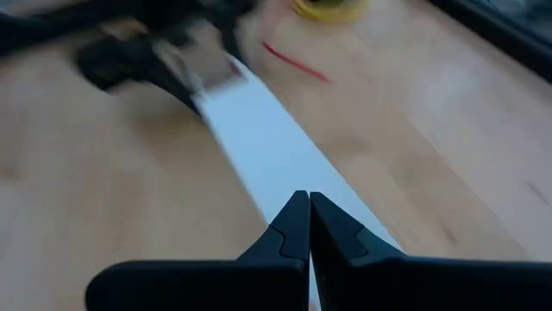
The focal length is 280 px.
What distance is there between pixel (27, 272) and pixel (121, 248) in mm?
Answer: 75
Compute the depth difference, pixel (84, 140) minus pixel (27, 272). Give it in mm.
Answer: 75
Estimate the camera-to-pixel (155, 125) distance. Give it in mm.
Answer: 289
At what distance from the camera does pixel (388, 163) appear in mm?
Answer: 225
